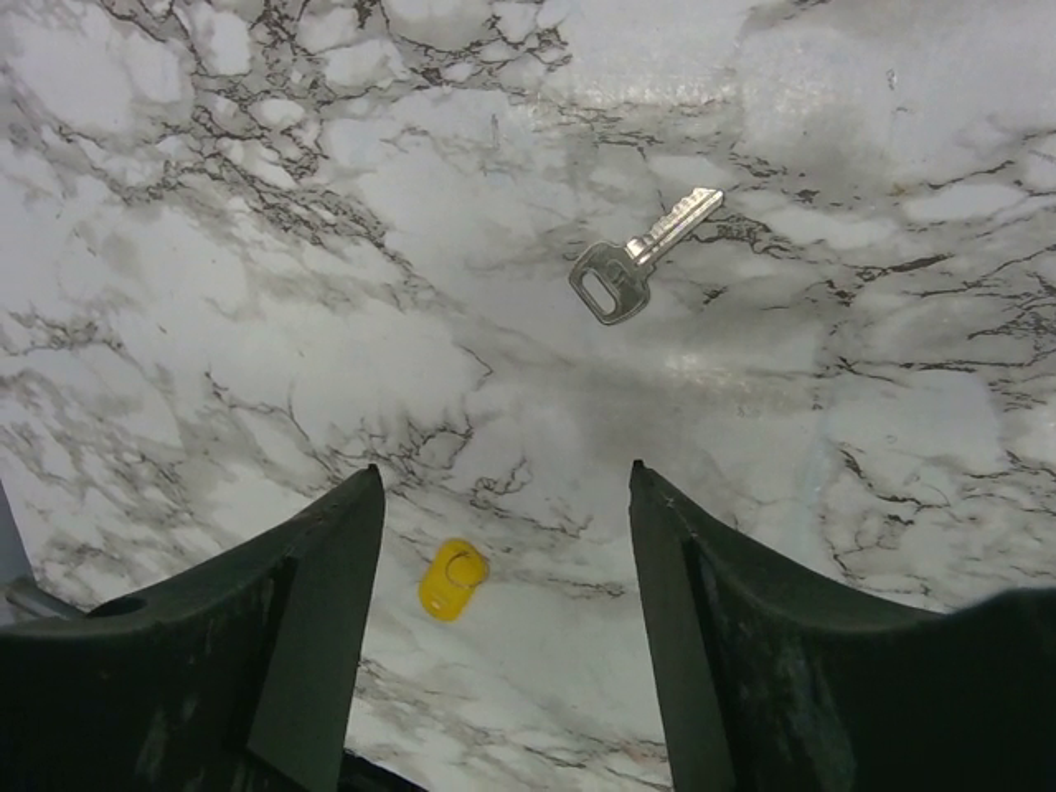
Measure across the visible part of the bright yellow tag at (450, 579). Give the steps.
Real size ≈ 2.1 cm
Opposite edges: (431, 565), (470, 593)
Apparent size = √((470 − 431)² + (593 − 565)²) = 48 px
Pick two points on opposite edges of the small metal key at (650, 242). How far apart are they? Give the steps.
Real size ≈ 4.9 cm
Opposite edges: (588, 304), (705, 188)
Apparent size = √((705 − 588)² + (304 − 188)²) = 165 px
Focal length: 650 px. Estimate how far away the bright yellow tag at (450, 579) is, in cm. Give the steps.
Depth = focal length × real size / apparent size = 650 × 2.1 / 48 = 28.4 cm
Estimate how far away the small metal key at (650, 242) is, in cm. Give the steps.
Depth = focal length × real size / apparent size = 650 × 4.9 / 165 = 19.3 cm
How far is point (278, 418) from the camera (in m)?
0.30
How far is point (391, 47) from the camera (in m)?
0.21
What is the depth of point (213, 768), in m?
0.07
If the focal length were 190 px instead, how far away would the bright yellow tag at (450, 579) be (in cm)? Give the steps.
Depth = focal length × real size / apparent size = 190 × 2.1 / 48 = 8.3 cm
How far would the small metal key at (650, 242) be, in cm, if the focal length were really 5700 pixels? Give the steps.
Depth = focal length × real size / apparent size = 5700 × 4.9 / 165 = 169.3 cm
